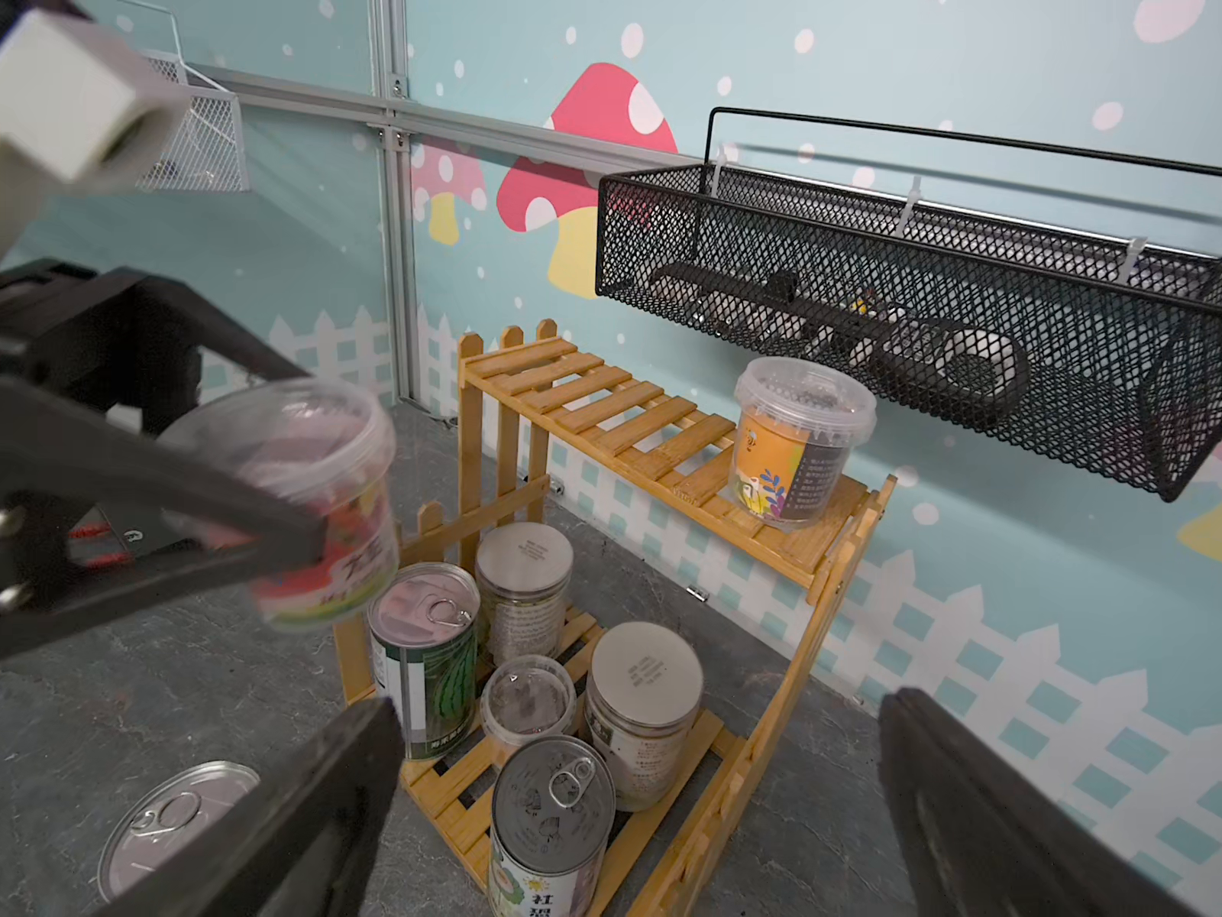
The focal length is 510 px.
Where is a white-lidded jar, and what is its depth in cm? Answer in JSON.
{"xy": [645, 676], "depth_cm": 37.4}
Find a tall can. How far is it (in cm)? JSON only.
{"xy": [554, 785], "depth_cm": 32.1}
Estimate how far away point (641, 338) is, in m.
0.618
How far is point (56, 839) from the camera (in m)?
0.337
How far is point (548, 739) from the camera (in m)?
0.343
